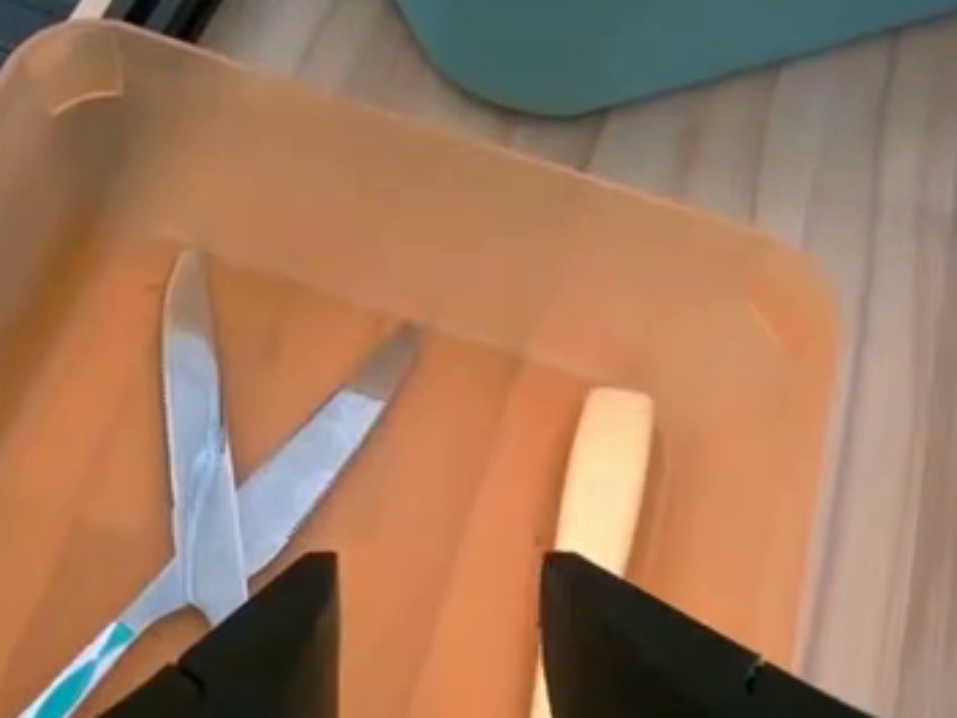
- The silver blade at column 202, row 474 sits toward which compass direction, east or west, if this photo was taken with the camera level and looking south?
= east
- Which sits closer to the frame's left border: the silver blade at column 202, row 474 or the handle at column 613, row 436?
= the silver blade
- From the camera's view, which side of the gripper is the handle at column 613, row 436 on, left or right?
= right
